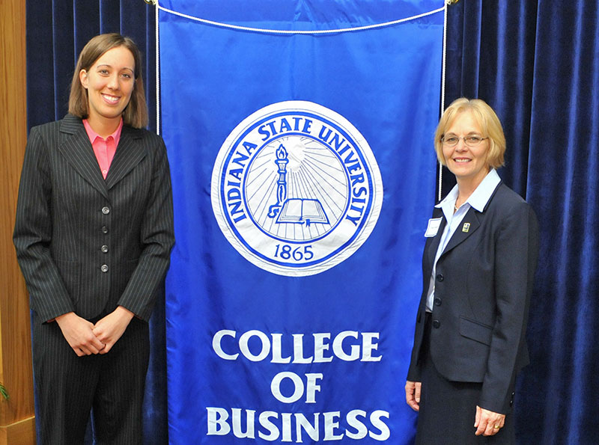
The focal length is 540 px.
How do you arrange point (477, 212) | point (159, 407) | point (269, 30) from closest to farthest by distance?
point (477, 212)
point (269, 30)
point (159, 407)

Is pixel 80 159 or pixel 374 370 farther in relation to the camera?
pixel 374 370

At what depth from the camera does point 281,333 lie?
85.8 inches

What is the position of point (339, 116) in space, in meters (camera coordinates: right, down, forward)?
(0.16, -0.42, 2.12)

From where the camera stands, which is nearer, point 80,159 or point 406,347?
point 80,159

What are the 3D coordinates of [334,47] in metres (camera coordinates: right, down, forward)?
(0.14, -0.69, 2.12)

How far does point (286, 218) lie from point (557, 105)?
1.23 metres

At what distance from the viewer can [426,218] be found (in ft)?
7.07

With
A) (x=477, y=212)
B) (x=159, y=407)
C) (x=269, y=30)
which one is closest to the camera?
(x=477, y=212)

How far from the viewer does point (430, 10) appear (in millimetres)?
2121

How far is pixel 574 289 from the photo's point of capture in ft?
7.54

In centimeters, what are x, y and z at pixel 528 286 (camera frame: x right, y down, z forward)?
(63, 18, 149)

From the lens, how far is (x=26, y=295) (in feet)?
7.97

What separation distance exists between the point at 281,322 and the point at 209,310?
297 millimetres

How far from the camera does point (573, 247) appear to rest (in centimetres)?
229

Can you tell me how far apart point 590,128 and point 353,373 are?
1.42 meters

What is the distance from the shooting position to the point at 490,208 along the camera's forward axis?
1526mm

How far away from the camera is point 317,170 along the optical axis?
214 cm

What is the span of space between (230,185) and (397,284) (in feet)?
2.56

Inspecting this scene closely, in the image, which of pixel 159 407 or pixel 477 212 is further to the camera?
pixel 159 407

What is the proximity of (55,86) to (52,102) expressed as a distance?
0.29 feet

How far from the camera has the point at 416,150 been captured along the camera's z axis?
2145mm

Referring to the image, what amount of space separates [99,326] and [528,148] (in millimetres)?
1854
